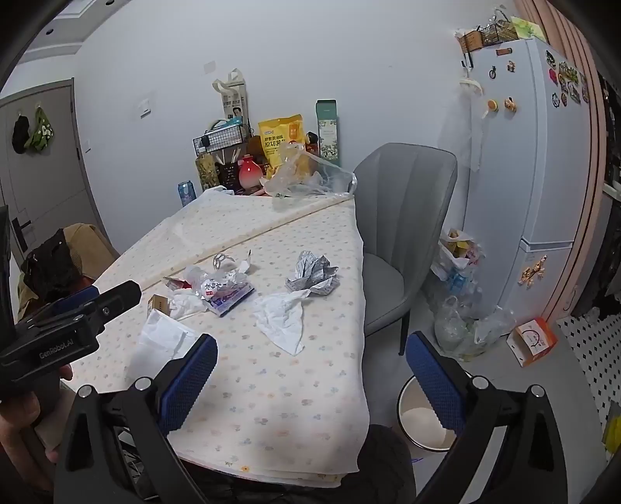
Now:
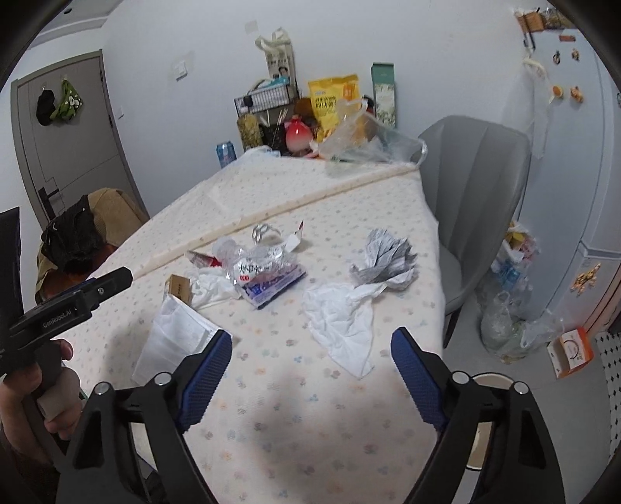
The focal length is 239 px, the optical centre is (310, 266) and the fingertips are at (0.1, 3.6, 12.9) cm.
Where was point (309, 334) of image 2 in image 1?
[258, 330]
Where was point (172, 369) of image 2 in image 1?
[154, 374]
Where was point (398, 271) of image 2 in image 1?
[319, 280]
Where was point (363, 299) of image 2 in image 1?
[294, 301]
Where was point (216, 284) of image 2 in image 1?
[188, 301]
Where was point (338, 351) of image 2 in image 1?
[278, 337]
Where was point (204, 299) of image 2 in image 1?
[179, 313]
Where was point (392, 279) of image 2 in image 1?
[315, 286]
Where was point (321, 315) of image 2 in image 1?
[264, 314]
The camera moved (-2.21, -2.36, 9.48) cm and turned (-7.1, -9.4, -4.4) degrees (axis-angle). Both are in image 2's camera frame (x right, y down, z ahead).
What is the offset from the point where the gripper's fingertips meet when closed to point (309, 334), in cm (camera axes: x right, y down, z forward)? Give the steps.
Match in image 1: (258, 330)
Lens distortion: small
Corrected for the turn = (258, 330) rotated by (7.1, 9.4, 4.4) degrees = (295, 296)
Shift in y = 296 - 334 = -38 px
Pixels from centre = 296 - 266 = 30 px
Depth = (focal length × move down - pixels from centre × move ahead) / shift = (239 × (-2.36) - 30 × 9.48) / (-38) = (-564.04 - 284.4) / (-38) = -848.44 / (-38) = 22.3 cm
Right of the camera ≈ -0.2 cm
Down from the camera ≈ 6.6 cm
From the fingertips = (right, down, depth) - fingertips = (-0.2, 6.6, 22.3) - (0.1, 3.6, 12.9) = (-0.3, 3.0, 9.4) cm
Between the fingers? no
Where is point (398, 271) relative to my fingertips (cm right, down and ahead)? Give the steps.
Match in image 1: (319, 280)
Lens distortion: too large to triangulate
Depth by eye ≈ 23.4 cm
Right of the camera ≈ 9.0 cm
Down from the camera ≈ 0.6 cm
From the fingertips = (right, down, depth) - fingertips = (9.0, 0.6, 23.4) - (0.1, 3.6, 12.9) = (8.9, -3.0, 10.5) cm
Between the fingers? no
